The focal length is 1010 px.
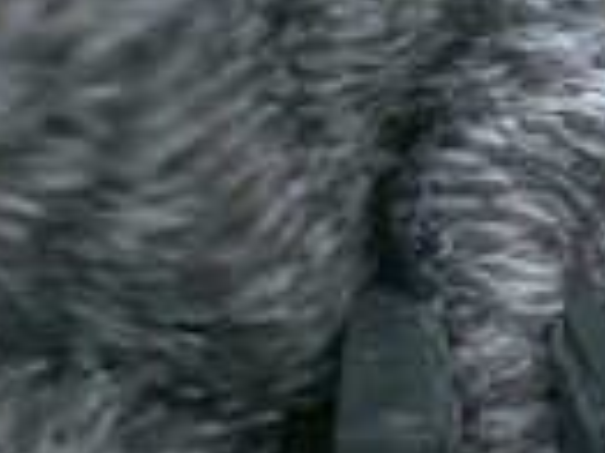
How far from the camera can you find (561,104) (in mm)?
96

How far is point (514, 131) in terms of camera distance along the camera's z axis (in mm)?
95

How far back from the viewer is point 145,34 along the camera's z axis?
75 millimetres

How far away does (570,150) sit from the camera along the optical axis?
3.81 inches

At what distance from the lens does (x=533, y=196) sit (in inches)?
3.75

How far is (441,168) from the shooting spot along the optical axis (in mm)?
96

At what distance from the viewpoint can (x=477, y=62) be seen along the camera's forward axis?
0.10 meters
